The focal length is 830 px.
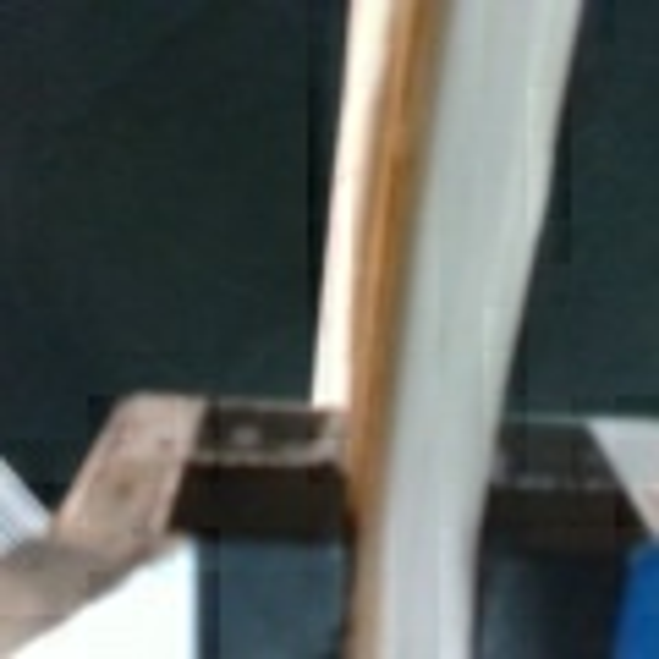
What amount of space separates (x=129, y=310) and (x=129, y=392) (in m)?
0.057

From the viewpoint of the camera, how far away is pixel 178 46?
46.6 cm

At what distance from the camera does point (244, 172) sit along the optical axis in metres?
0.481

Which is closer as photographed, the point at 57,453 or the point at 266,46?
the point at 266,46

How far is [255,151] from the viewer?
476mm

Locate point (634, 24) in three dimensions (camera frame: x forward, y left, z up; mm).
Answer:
(420, -138, 164)

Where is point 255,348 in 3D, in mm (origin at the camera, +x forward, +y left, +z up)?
(518, 63, 4)

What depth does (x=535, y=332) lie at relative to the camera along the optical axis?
1.567ft

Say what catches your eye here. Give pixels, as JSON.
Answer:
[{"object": "book", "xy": [469, 332]}]

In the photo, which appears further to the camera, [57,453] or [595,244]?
[57,453]

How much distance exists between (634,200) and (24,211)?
1.175ft

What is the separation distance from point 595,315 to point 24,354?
1.184ft

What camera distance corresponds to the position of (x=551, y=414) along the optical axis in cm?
49.4

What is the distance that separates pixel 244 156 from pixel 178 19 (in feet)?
0.260

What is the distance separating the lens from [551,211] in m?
0.453

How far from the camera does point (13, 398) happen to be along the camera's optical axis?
0.561m

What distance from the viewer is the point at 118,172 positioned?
1.632 feet
